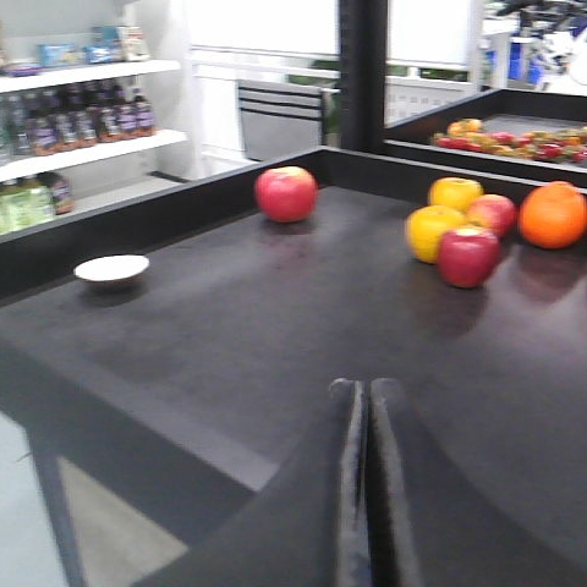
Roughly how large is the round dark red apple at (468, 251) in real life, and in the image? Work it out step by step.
True size ≈ 7.9 cm
Edge pixels: (468, 226), (468, 287)
Size in pixels = 287 - 226 = 61 px
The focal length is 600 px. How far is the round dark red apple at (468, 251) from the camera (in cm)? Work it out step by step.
Distance = focal length × true size / size in pixels = 600 × 7.9 / 61 = 77.7 cm
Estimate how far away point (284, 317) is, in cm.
70.9
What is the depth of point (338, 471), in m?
0.083
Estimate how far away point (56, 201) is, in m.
2.605
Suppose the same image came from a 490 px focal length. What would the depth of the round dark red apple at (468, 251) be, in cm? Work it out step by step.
Distance = focal length × true size / size in pixels = 490 × 7.9 / 61 = 63.5 cm
